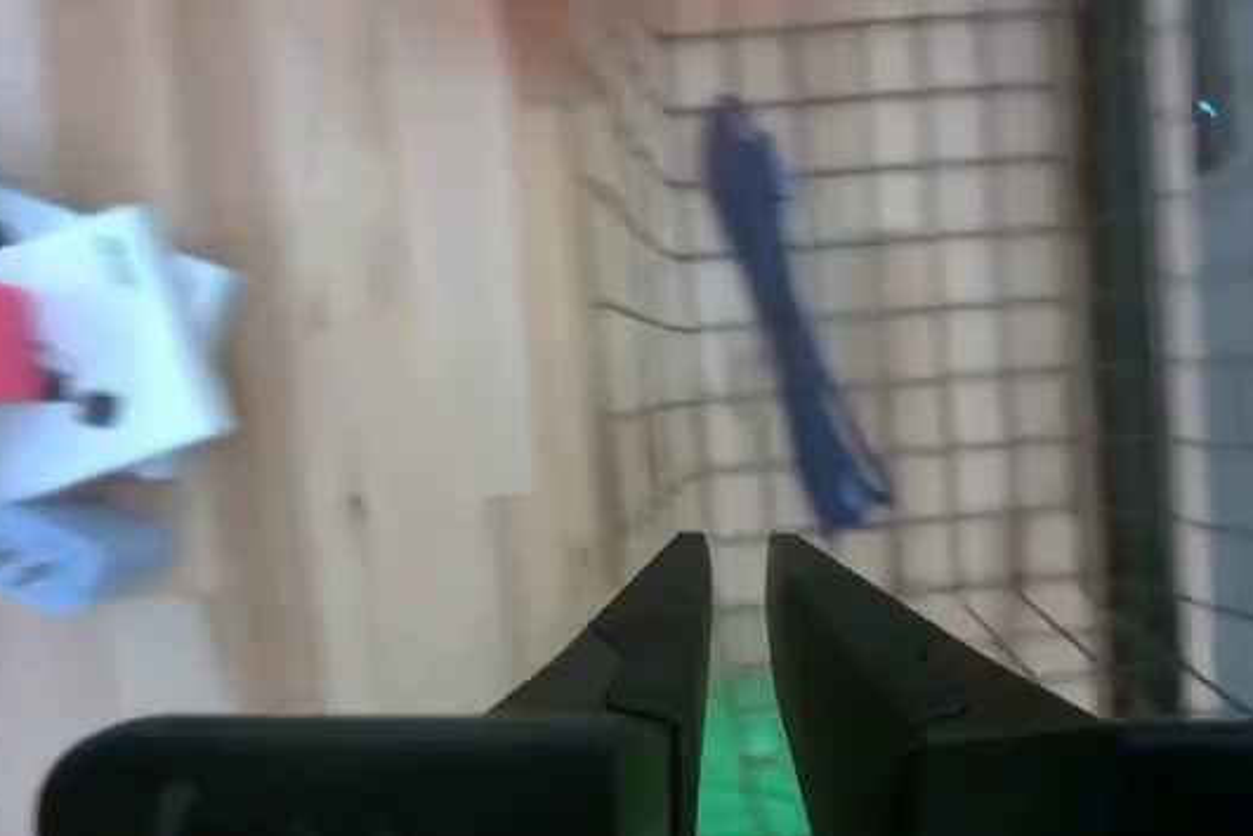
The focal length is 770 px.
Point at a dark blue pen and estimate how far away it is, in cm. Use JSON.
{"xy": [786, 348], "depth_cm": 30.6}
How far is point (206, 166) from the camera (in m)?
0.294
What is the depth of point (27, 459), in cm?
26.3
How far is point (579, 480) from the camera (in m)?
0.306
